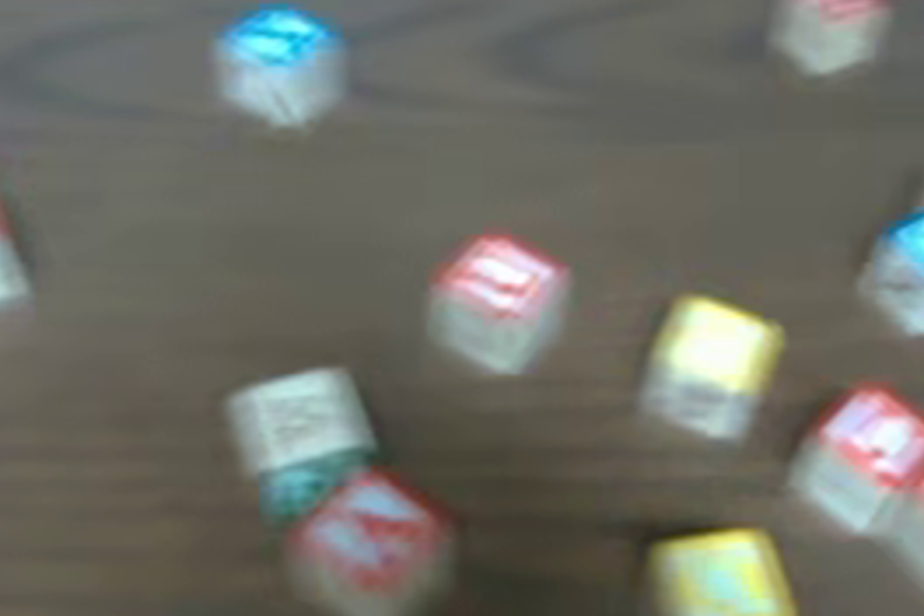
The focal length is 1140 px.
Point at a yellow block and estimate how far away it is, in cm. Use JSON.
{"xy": [722, 582], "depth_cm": 31.7}
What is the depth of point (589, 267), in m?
0.424
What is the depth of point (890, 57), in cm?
52.6
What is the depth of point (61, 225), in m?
0.405
